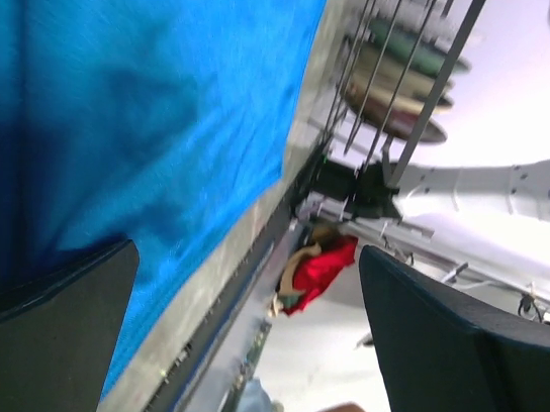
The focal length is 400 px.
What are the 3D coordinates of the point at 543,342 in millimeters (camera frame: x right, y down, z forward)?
(42, 22, 64)

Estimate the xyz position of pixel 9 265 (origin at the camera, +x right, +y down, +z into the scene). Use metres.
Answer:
(-0.066, 0.015, 0.096)

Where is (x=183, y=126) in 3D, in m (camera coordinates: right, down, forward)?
(-0.036, -0.031, 0.156)

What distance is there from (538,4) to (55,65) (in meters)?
0.801

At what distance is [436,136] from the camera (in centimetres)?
50.7

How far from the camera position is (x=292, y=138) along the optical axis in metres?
0.404

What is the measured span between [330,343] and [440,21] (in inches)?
42.15

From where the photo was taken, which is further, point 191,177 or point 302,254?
point 302,254

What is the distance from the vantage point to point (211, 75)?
161 mm

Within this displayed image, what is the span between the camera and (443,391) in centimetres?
8.2

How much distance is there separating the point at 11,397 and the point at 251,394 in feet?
3.996

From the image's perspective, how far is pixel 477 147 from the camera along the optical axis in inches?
32.08

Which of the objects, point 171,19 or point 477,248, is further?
point 477,248

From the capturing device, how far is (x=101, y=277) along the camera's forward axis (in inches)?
4.67

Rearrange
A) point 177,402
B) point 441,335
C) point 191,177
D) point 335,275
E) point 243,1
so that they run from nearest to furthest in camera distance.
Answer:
point 441,335, point 243,1, point 191,177, point 177,402, point 335,275

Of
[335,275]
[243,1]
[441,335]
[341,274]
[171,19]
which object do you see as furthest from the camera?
[341,274]

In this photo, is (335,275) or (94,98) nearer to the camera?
(94,98)

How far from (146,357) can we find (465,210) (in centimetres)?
44.5

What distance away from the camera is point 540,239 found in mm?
834

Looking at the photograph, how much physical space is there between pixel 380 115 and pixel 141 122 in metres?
0.390

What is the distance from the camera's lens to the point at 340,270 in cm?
106.0

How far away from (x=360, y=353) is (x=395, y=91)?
1.028m

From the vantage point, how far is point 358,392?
1.335 meters
